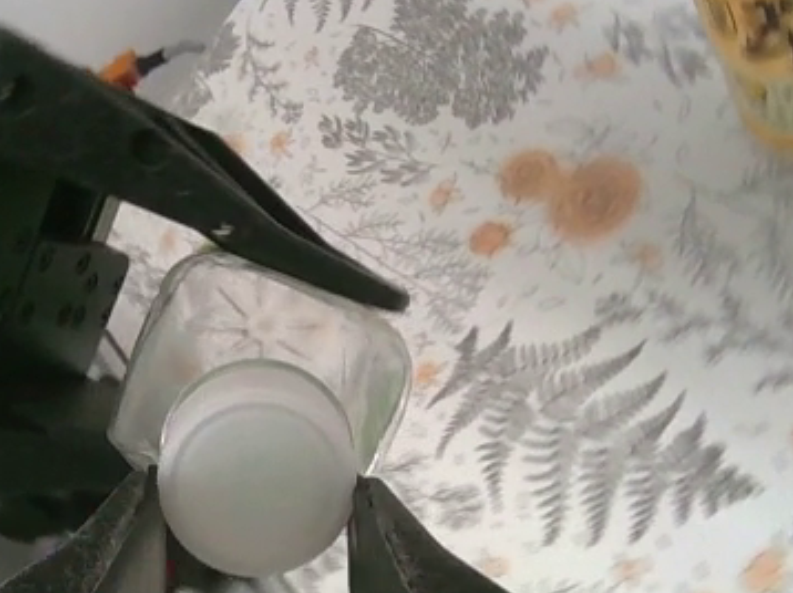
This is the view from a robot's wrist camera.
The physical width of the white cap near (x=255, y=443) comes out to 1.3 inches.
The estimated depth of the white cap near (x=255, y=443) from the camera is 5.6 inches.
